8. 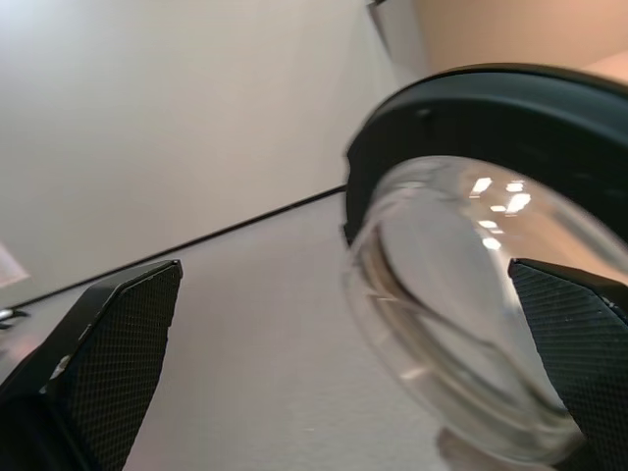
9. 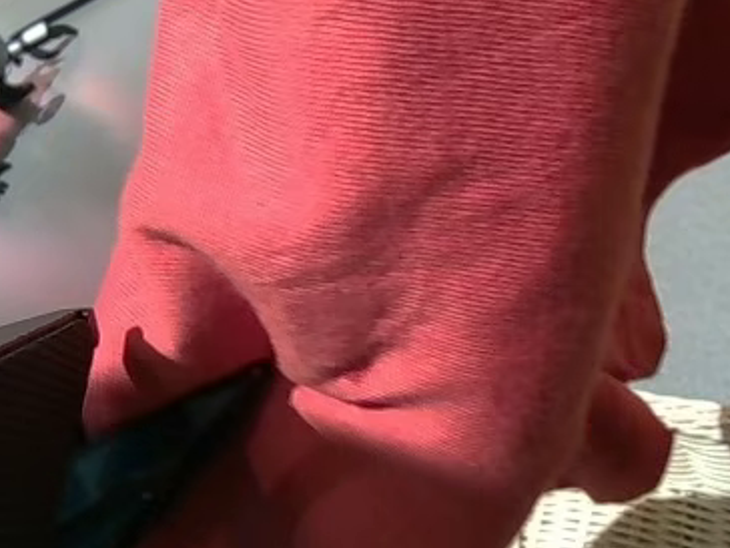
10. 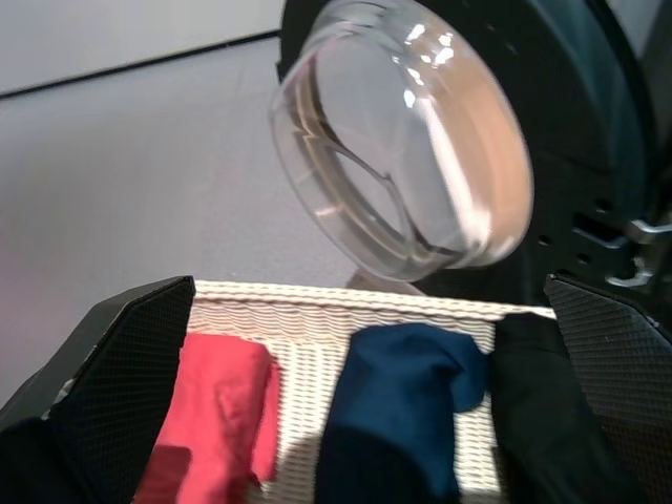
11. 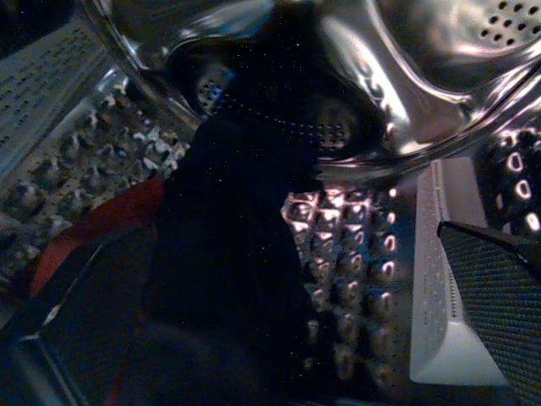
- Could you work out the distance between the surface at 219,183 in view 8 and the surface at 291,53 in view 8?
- around 2.3 ft
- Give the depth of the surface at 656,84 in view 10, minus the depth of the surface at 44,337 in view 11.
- 0.7 ft
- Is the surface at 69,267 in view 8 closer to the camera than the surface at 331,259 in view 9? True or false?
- false
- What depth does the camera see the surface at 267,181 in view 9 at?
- around 0.3 ft
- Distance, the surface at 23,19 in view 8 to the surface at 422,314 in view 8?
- around 6.2 ft
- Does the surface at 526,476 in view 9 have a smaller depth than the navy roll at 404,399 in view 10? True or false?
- true
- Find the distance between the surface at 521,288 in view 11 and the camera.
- around 0.2 ft
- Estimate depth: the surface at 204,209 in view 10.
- around 3.7 ft
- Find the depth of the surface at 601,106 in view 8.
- around 0.7 ft
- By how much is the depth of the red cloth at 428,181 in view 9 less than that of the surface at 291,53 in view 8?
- 5.0 ft
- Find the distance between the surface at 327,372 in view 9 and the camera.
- around 0.3 ft
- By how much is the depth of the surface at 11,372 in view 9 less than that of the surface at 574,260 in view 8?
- 0.5 ft
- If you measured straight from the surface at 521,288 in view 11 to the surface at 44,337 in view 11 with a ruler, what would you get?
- around 0.3 ft
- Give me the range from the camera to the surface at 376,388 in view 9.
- around 0.3 ft
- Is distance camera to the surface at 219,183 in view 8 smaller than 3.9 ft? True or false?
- false
